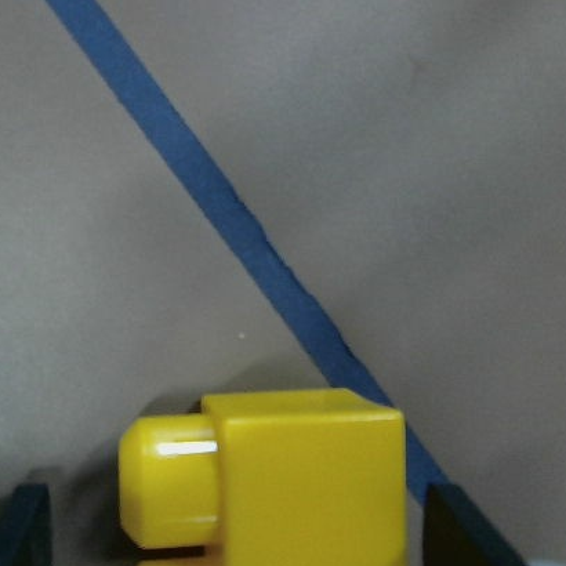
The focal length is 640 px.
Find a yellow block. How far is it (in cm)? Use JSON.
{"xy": [282, 481], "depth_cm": 12.7}
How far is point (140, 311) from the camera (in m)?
0.15
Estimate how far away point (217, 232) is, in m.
0.16
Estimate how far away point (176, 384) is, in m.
0.16
